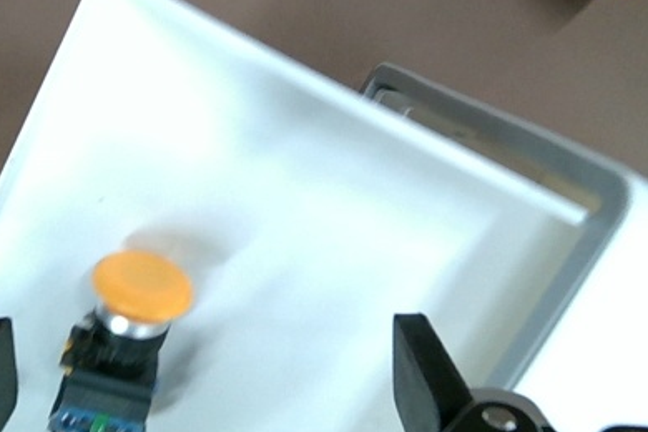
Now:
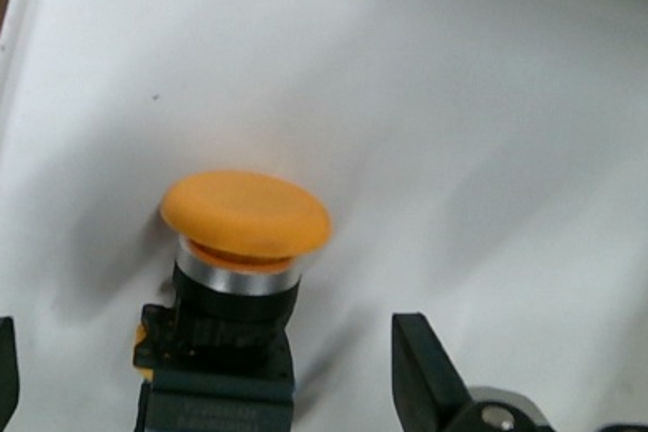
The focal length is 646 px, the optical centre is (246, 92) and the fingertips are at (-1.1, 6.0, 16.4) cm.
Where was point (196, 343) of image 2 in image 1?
[98, 358]
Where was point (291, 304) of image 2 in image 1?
[160, 343]
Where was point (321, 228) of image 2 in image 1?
[184, 303]
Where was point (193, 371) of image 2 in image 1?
[95, 373]
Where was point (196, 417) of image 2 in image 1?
[92, 401]
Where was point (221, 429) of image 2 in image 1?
[106, 410]
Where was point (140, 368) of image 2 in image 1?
[64, 365]
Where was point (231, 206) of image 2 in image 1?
[133, 282]
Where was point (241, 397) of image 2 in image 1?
[121, 393]
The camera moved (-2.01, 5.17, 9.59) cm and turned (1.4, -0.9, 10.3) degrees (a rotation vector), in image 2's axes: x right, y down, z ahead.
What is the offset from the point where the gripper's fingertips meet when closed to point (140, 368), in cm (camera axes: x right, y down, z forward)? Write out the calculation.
Same point in image 1: (64, 365)
Lens distortion: too large to triangulate
Depth ≈ 16.0 cm
Right of the camera = (x - centre x) × depth / focal length = (140 - 246) × 16.0 / 646 = -2.6 cm
Down from the camera = (y - centre y) × depth / focal length = (368 - 92) × 16.0 / 646 = 6.8 cm
Offset = (right, down, depth) - fingertips = (-2.6, 6.8, 16.0) - (-1.1, 6.0, 16.4) = (-1.5, 0.8, -0.4) cm
Between the fingers? yes
